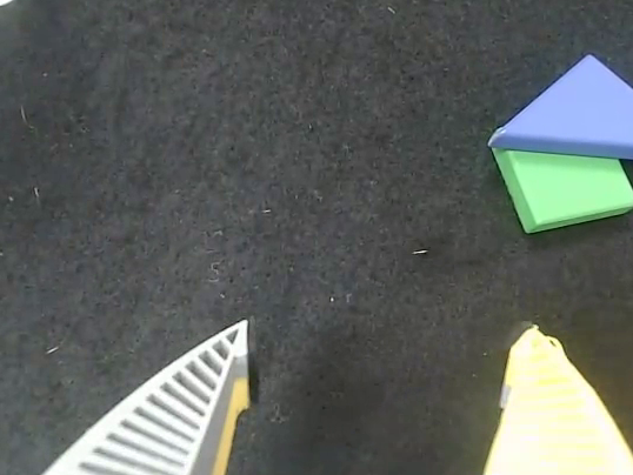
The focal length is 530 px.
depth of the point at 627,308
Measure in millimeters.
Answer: 171
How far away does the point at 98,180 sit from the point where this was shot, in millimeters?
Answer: 170
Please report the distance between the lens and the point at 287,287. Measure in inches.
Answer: 6
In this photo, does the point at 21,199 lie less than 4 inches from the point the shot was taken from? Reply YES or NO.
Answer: NO.
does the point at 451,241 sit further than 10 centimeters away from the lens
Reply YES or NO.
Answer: YES.
